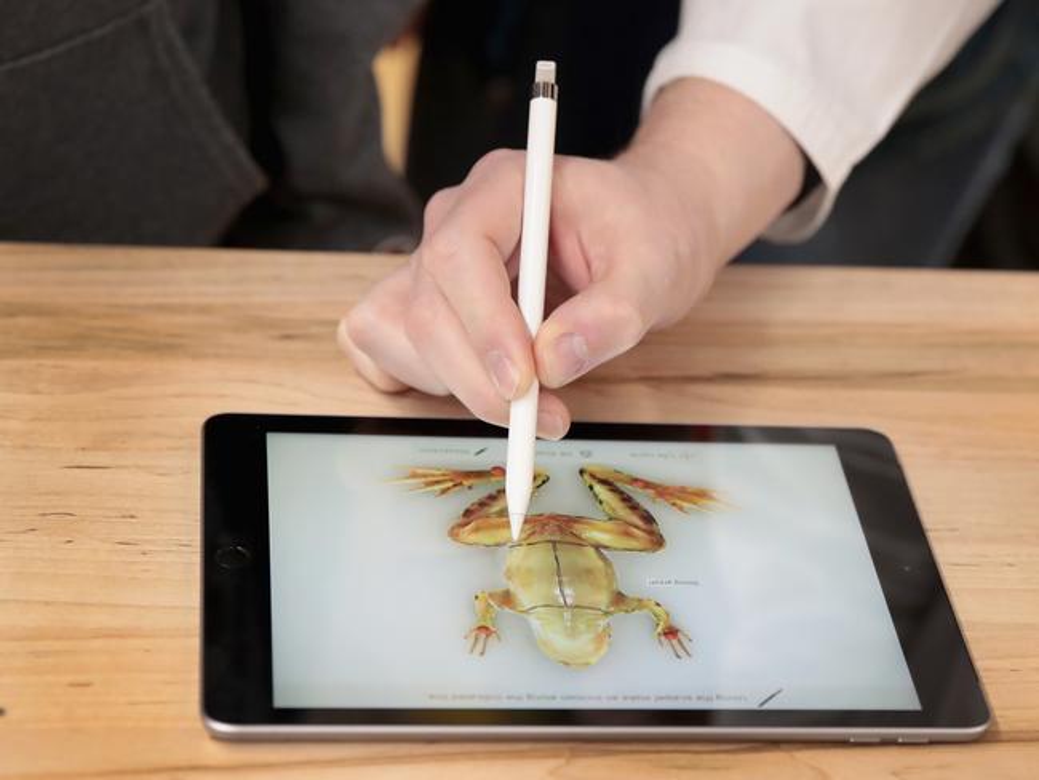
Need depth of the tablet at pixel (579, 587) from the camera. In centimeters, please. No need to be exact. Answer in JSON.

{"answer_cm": 66}

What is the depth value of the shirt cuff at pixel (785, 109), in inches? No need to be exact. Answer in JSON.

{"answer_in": 32}

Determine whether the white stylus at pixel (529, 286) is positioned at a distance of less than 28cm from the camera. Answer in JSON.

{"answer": false}

